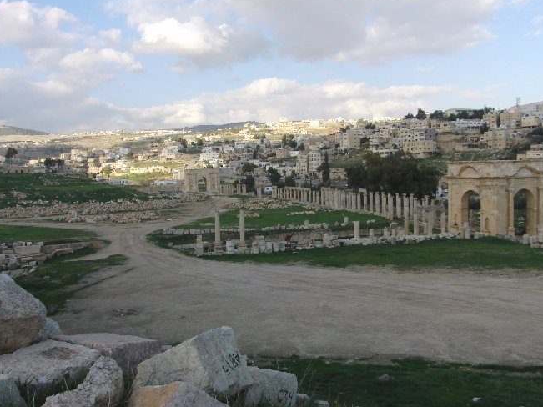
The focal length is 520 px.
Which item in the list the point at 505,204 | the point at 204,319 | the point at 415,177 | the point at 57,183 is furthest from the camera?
the point at 57,183

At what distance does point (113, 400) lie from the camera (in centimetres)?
470

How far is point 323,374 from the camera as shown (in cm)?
989

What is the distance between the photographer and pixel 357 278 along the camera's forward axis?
65.8 feet

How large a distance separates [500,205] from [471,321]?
1982 cm

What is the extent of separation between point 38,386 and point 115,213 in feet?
170

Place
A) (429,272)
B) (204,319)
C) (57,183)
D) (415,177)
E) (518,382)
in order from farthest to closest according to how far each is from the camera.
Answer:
(57,183)
(415,177)
(429,272)
(204,319)
(518,382)

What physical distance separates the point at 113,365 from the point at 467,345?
30.2 ft

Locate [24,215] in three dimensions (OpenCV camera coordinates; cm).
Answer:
(-2398, 120, 5145)

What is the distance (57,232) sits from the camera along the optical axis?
36.6 metres

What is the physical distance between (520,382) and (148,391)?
7485 mm

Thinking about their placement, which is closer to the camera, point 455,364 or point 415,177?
point 455,364

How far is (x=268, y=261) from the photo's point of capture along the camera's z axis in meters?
24.4

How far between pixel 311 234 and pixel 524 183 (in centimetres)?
1403

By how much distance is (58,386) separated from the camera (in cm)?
531

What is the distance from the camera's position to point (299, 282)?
63.5 ft

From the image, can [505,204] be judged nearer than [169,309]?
No

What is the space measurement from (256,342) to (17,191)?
210 ft

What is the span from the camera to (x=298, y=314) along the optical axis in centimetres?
1476

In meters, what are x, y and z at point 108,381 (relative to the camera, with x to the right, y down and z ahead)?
(-1.49, 1.63, 4.77)

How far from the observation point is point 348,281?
19.4 m

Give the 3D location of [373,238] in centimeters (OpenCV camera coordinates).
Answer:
(577, 201, 2941)

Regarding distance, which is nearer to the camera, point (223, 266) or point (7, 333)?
point (7, 333)
